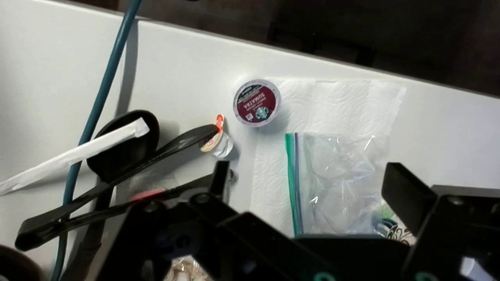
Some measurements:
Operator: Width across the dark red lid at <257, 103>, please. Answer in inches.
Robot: 1.9 in
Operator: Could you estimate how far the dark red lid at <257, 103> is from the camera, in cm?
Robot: 29.4 cm
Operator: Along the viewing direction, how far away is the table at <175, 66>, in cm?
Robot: 29.4 cm
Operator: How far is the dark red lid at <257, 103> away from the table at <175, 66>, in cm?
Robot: 9.2 cm
